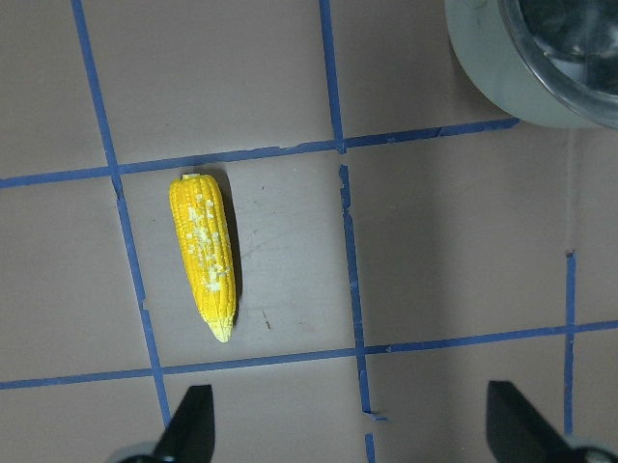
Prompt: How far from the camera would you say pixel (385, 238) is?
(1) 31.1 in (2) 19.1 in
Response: 2

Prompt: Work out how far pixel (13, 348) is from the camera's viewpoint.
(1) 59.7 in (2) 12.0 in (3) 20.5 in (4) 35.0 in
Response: 3

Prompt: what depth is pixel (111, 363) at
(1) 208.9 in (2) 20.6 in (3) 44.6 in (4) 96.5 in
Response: 2

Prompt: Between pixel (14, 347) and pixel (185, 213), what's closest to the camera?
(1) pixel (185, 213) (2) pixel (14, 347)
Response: 1

